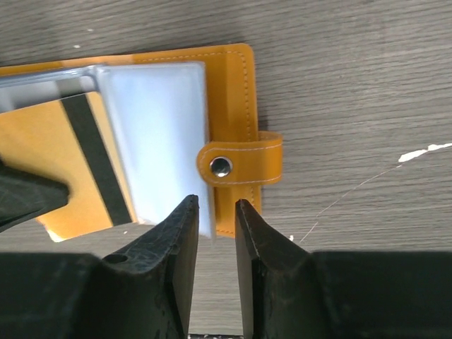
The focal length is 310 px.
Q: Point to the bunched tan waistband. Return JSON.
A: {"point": null}
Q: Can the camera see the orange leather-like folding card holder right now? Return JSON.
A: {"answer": true}
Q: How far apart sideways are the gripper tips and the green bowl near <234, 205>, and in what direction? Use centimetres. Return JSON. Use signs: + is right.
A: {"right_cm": null}
